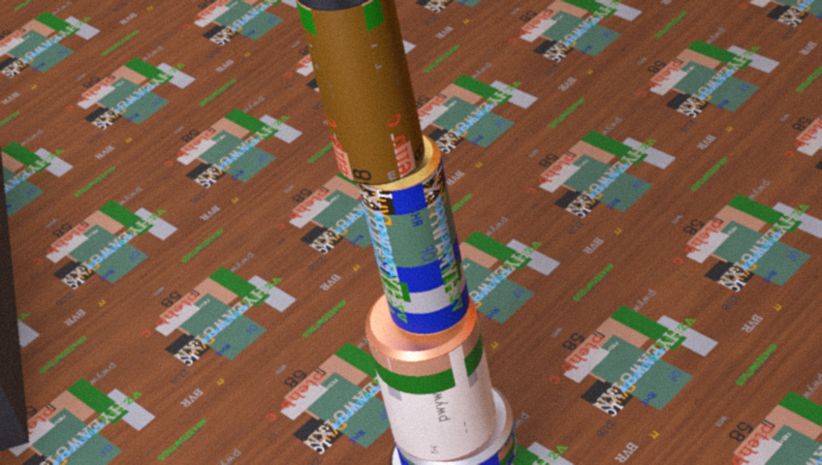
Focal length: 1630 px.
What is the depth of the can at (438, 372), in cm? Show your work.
True span ≈ 7.1 cm
Edge pixels: (380, 384), (486, 363)
Apparent span = √((486 - 380)² + (384 - 363)²) = 108 px
Distance from the camera = focal length · true span / apparent span = 1630 · 7.1 / 108 = 107.2 cm
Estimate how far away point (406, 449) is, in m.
1.12
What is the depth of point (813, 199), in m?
1.35
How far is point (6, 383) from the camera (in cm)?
126.8
